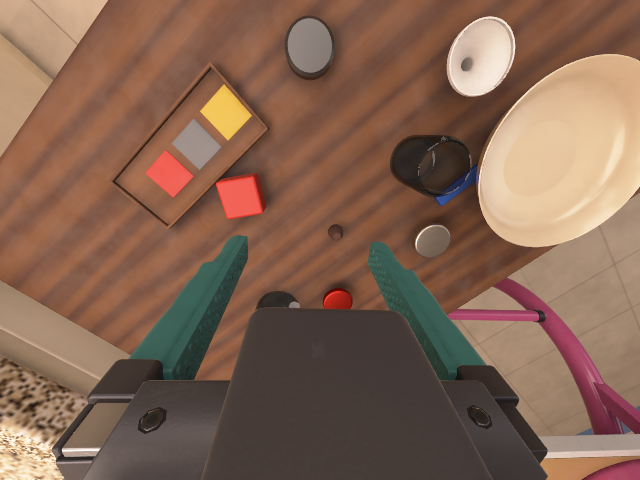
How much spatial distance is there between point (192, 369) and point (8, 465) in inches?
24.59

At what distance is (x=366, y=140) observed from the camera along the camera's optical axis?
1.193ft

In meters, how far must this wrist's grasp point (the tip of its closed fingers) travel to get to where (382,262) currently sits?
0.050

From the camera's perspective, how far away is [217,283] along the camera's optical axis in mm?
110

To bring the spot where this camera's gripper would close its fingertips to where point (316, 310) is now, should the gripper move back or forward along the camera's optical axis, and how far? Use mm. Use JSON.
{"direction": "back", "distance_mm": 119}

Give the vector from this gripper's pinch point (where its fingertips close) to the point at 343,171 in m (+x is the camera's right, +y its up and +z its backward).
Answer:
(0.043, 0.111, -0.211)

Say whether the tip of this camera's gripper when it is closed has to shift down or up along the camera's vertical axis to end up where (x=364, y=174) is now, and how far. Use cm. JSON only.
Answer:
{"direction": "up", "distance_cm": 10.7}

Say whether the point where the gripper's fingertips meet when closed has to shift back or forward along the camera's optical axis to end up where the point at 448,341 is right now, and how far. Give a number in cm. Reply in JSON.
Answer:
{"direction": "back", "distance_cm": 8.1}

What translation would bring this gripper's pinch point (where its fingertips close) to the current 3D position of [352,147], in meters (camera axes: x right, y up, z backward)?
(0.055, 0.142, -0.198)

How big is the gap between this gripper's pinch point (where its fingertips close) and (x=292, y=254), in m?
0.265

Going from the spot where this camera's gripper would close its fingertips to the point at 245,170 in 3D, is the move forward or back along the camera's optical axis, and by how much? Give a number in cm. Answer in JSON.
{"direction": "forward", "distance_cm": 20.2}

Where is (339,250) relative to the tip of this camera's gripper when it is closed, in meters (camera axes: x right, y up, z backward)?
(0.041, -0.011, -0.264)

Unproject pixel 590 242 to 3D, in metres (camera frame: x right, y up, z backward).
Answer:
(1.539, -0.014, -1.423)

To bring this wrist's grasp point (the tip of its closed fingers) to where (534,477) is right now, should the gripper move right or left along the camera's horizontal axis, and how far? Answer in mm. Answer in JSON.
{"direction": "right", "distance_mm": 45}

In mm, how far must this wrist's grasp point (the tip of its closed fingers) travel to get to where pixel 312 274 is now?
285

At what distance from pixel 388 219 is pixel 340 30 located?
0.264 m

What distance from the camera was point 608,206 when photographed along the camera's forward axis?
35.1 centimetres

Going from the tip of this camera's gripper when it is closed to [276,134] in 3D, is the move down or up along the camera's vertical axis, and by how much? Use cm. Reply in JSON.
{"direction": "up", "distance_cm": 15.6}

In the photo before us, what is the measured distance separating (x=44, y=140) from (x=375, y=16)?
464 mm

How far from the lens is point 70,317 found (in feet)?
1.492
